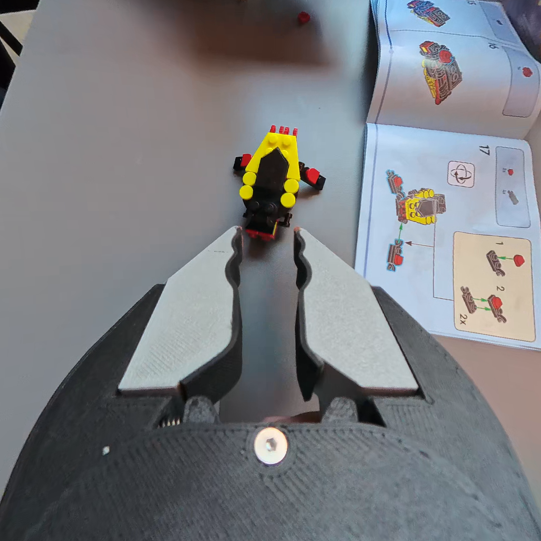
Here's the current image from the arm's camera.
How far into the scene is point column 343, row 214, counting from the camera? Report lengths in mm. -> Point column 343, row 214 lies at roughly 171 mm from the camera.
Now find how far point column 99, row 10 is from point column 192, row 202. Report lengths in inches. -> The vector from point column 192, row 202 to point column 99, row 10 has a length of 7.6 in.
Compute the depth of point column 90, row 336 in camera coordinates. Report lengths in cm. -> The z-distance from the camera to point column 90, row 336 is 15.6 cm.
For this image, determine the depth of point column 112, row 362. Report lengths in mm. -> The distance from the camera to point column 112, row 362 is 70 mm.
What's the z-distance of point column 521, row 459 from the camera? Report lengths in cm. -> The estimated depth of point column 521, row 459 from the camera is 14.0 cm.
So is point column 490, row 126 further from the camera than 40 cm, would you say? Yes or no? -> No
